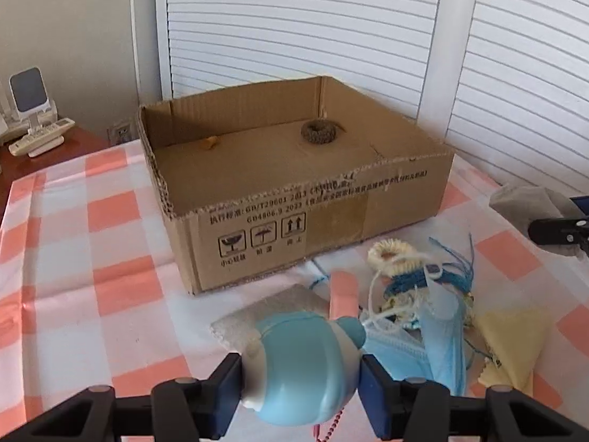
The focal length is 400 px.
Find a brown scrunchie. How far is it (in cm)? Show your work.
Location: (319, 131)
Endpoints: (300, 131), (336, 131)
Apparent size = 336 - 300 = 36 px
Actual size ≈ 4.3 cm
Distance from the camera = focal length × actual size / apparent size = 400 × 4.3 / 36 = 47.8 cm
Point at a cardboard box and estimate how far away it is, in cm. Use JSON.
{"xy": [254, 200], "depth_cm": 26.2}
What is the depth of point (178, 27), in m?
0.826
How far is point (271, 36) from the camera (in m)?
0.686
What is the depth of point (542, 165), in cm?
47.2
